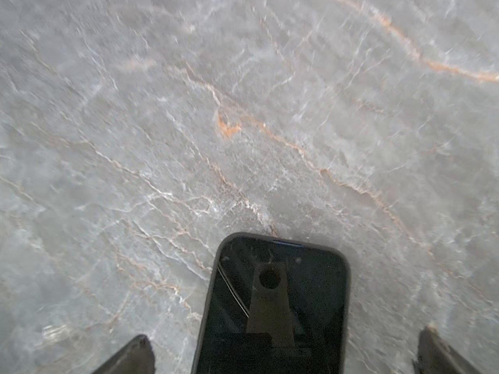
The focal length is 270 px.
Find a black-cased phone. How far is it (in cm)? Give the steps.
Location: (267, 365)
Edges: (199, 338), (343, 350)
Size in pixels = sqrt((343 - 199)^2 + (350 - 338)^2) = 144 px
True size ≈ 7.4 cm
Depth = focal length * true size / size in pixels = 270 * 7.4 / 144 = 13.9 cm
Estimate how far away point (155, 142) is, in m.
0.171
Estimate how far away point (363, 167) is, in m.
0.176
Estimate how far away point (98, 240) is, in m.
0.153
